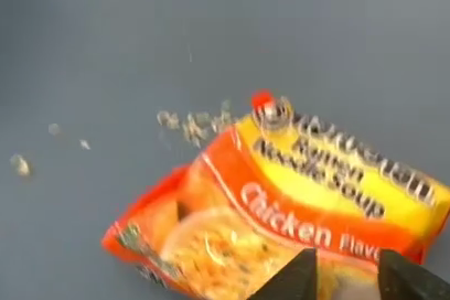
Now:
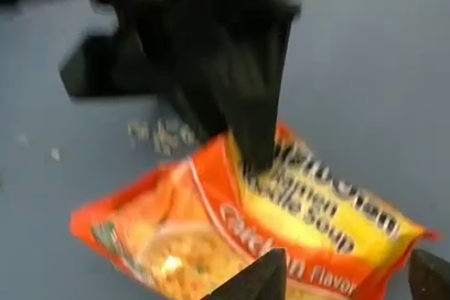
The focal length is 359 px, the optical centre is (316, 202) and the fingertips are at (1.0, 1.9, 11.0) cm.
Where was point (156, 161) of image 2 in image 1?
[183, 155]
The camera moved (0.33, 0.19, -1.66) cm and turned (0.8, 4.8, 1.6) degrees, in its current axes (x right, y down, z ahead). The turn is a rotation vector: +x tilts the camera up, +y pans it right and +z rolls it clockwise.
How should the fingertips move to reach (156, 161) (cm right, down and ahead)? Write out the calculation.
Same point in image 1: (183, 155)
Lens distortion: small
With the camera's turn undone = (183, 155) rotated by (-0.8, -4.8, -1.6) degrees = (147, 163)
Disparity in x = 147 - 156 = -9 px, too small to triangulate
Depth ≈ 22.6 cm
Right of the camera = (x - centre x) · depth / focal length = (156 - 316) · 22.6 / 359 = -10.1 cm
Down from the camera = (y - centre y) · depth / focal length = (161 - 202) · 22.6 / 359 = -2.6 cm
Offset = (right, down, depth) - fingertips = (-10.1, -2.6, 22.6) - (1.0, 1.9, 11.0) = (-11.1, -4.5, 11.6) cm
If I closed now, would that point be between the fingertips? no
